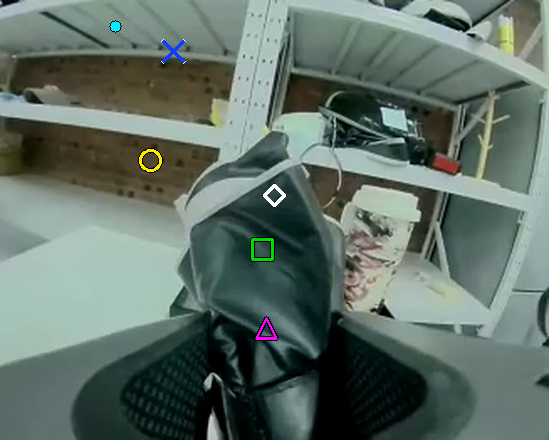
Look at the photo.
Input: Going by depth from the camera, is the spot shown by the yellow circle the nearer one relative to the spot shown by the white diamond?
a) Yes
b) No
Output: b
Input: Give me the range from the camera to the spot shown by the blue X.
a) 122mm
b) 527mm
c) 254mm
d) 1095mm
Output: d
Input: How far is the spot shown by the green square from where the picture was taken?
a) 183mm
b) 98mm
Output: b
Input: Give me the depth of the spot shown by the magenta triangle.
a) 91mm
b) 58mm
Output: a
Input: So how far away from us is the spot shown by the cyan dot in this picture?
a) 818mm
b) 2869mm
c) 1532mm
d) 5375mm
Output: a
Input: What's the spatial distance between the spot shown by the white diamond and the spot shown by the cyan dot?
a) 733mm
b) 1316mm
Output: b
